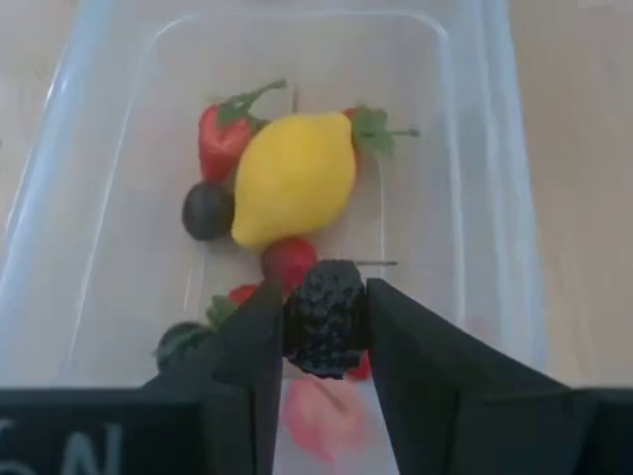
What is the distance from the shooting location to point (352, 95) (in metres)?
0.19

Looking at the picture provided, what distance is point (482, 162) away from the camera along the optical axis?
0.17 metres

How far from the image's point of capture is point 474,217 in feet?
0.55

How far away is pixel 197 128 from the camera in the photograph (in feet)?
0.61

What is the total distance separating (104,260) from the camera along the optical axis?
165mm

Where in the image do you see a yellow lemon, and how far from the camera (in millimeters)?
[294, 181], 139 millimeters

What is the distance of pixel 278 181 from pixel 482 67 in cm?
11.1

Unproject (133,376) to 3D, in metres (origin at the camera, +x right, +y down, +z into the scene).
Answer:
(-0.066, 0.051, 0.150)

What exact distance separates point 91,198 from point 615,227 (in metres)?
0.21

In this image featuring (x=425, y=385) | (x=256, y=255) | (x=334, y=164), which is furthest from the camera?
(x=256, y=255)

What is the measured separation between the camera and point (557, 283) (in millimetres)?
158

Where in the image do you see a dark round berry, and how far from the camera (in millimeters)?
[206,209], 158 millimeters

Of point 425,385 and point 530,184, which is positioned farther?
point 530,184

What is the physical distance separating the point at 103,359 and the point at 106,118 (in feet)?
0.36

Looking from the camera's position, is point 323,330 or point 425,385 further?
point 323,330

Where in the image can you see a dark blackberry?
(325, 314)

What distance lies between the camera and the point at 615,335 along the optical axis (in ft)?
0.50

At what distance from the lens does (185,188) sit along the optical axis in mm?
175

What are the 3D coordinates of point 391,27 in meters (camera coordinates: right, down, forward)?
(0.034, -0.097, 0.200)

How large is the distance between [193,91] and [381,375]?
0.521 ft
